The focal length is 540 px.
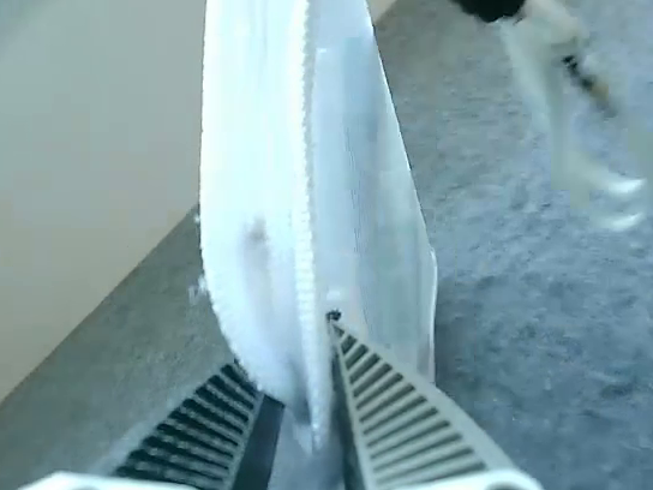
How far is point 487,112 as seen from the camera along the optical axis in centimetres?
36.5

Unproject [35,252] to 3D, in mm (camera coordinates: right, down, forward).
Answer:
(-258, 7, 480)

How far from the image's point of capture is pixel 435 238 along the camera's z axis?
32.3cm

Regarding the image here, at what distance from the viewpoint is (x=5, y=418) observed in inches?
17.93

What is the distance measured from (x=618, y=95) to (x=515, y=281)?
133mm

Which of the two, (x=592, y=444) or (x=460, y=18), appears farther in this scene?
(x=460, y=18)

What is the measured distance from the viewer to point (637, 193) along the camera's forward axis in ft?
0.89

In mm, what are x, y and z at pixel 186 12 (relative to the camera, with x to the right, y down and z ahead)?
(-118, -196, 459)

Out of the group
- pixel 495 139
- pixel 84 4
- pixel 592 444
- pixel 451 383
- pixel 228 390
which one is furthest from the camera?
pixel 84 4

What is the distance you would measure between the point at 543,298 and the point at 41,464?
36.4 centimetres

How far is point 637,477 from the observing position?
203 millimetres

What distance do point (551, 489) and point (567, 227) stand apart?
12.9cm

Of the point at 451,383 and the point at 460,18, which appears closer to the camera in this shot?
the point at 451,383

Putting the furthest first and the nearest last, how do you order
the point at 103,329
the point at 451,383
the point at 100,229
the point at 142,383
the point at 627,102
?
the point at 100,229 > the point at 103,329 > the point at 142,383 > the point at 627,102 > the point at 451,383

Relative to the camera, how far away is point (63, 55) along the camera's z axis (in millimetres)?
428

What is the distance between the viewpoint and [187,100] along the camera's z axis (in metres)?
0.49

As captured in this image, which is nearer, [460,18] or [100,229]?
[460,18]

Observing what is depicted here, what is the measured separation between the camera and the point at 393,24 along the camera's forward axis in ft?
1.67

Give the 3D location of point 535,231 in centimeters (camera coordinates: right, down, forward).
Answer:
(11.1, -0.7, 29.0)

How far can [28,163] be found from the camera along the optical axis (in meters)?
0.45

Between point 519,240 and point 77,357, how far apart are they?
36.5 centimetres

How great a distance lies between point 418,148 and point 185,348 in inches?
8.55

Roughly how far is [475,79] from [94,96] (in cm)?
30.6
